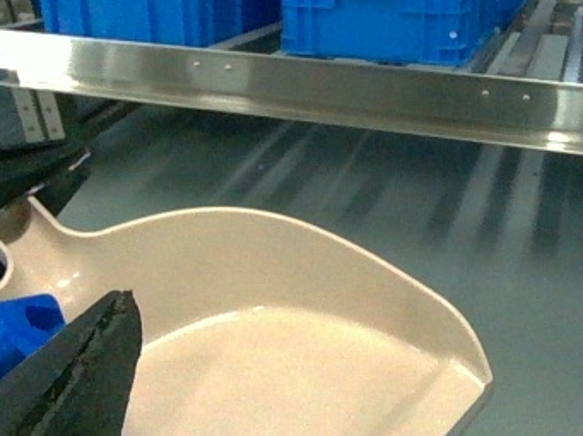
1. Looking at this photo, what's the depth of the surface at <462, 255>? I need it in inches. Number only.
47.6
2. Which is further off, the surface at <421, 416> or the surface at <270, 98>?
surface at <270, 98>
3. What depth does the camera see the surface at <471, 262> at? I need it in inches. Number only.
46.7
